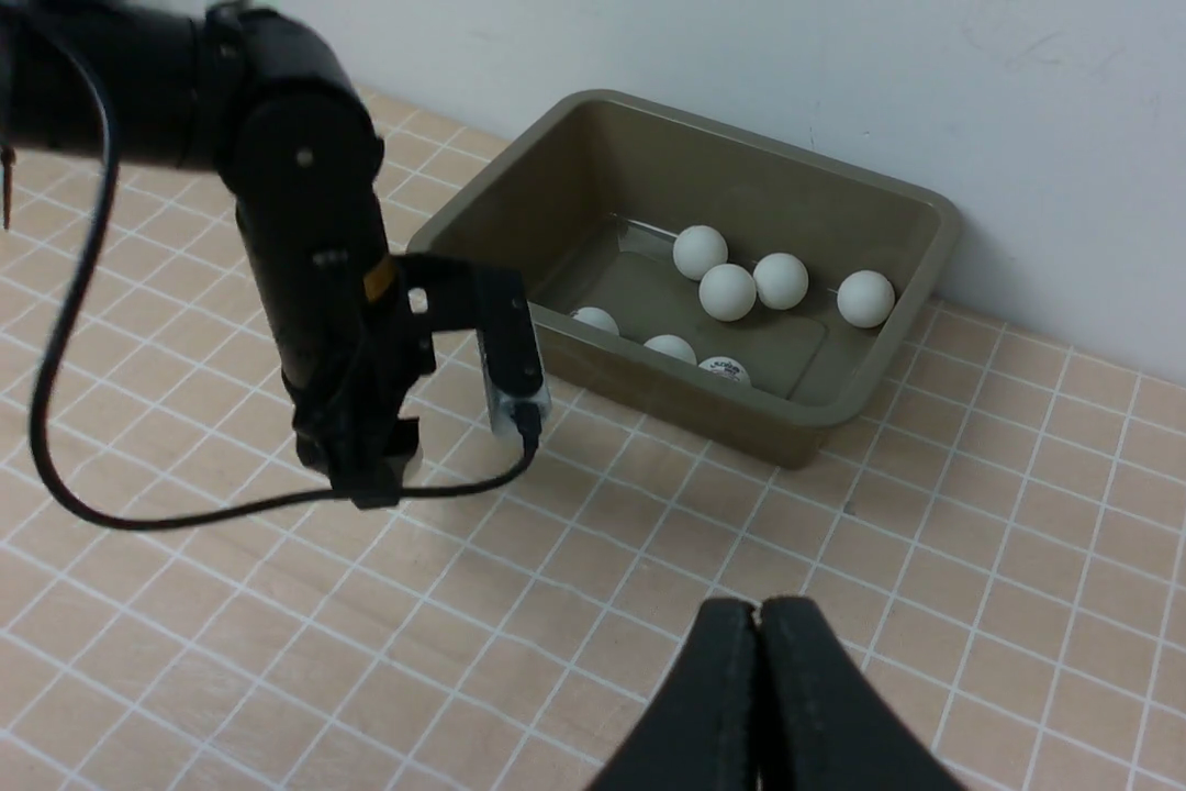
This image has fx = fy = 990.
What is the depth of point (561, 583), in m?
0.576
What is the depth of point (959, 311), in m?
0.728
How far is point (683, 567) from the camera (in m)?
0.586
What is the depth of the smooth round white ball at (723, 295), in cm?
68.9
